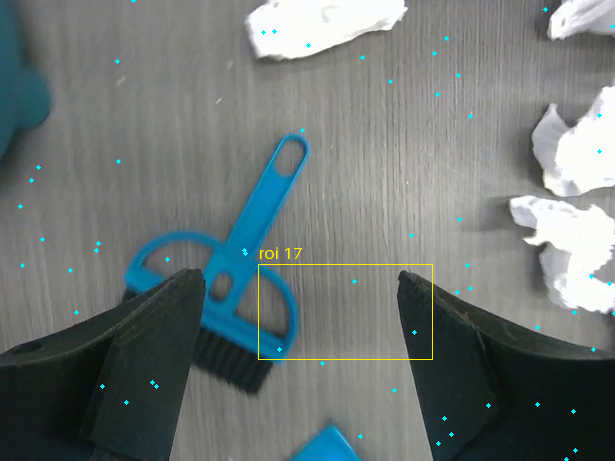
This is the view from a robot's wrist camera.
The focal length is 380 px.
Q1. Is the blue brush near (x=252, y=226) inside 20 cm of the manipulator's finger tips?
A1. yes

